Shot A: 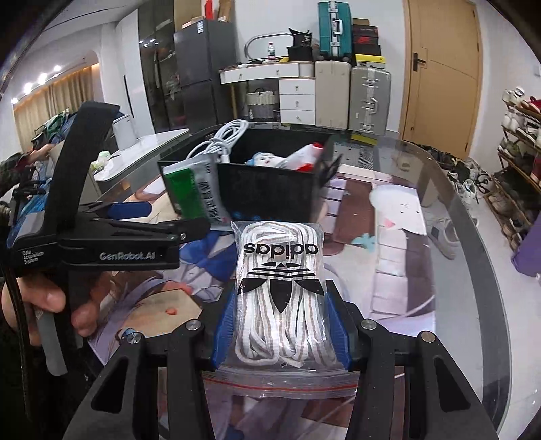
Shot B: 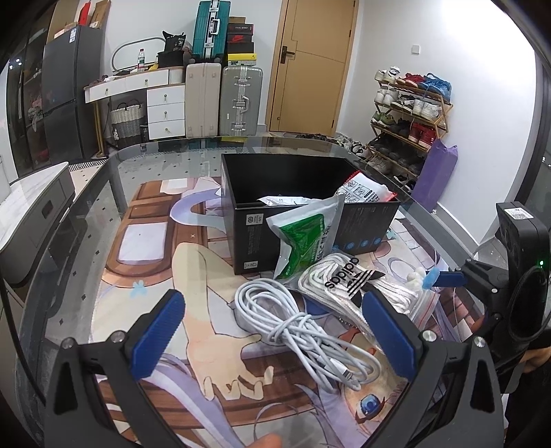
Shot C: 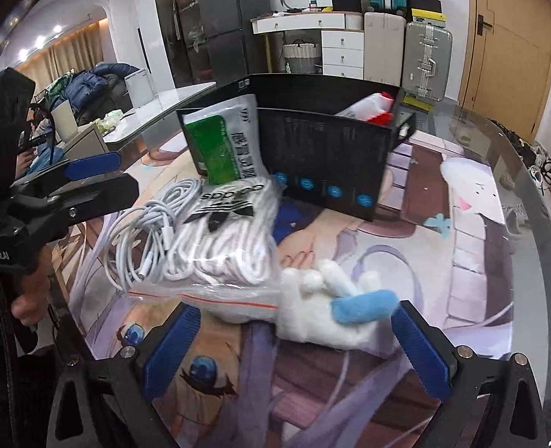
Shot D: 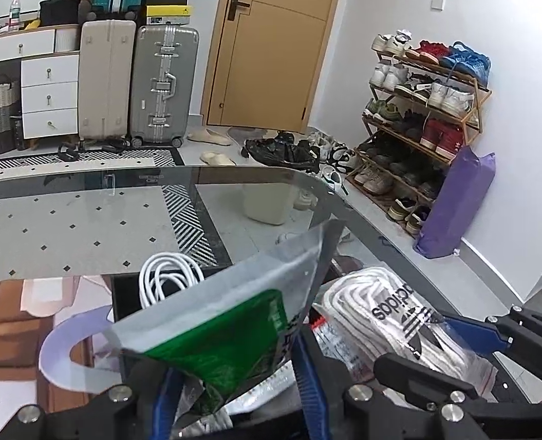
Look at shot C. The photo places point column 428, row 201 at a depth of 16.8 centimetres.
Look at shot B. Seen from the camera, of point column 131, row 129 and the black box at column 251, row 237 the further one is point column 131, row 129.
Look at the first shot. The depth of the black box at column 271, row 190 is 17.0 centimetres.
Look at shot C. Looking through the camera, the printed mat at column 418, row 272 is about 12.8 centimetres away.
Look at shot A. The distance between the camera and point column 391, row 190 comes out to 27.0 centimetres.
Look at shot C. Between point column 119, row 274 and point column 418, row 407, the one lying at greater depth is point column 119, row 274.
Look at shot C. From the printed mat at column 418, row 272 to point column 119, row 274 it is 18.3 centimetres.
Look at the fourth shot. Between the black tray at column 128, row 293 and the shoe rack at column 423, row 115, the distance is 172.8 centimetres.
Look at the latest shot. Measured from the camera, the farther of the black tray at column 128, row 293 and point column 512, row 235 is point column 512, row 235.
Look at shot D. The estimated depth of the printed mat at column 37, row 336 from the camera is 19.7 centimetres.
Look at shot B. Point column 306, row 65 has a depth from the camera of 182.6 centimetres.
